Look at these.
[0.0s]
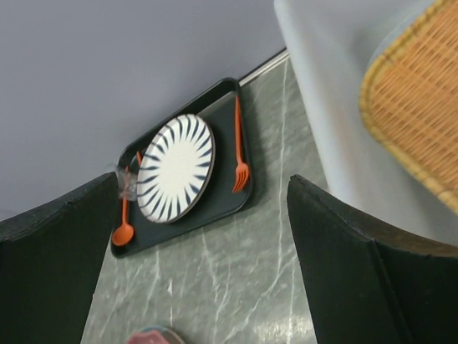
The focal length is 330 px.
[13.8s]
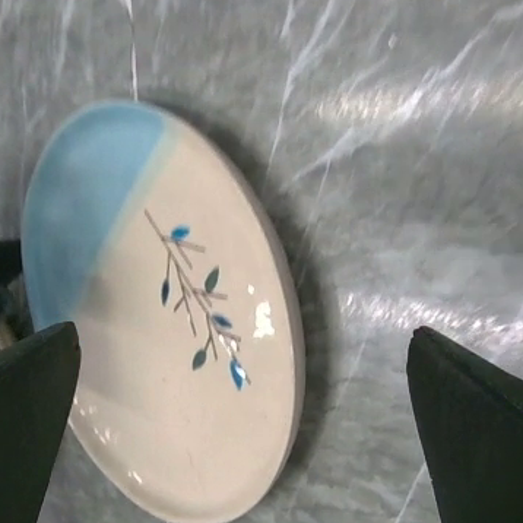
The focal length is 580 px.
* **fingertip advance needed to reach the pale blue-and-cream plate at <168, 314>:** 7.3 cm.
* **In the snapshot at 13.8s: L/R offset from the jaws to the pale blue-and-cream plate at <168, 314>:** Left 3.8 cm.
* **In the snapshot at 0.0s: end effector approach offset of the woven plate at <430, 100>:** 12.6 cm.
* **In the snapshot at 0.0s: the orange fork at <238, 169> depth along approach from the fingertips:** 19.8 cm.
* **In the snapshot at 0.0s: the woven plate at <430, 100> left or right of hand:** Right.
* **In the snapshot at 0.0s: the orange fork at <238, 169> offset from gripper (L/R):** Right 4.3 cm.
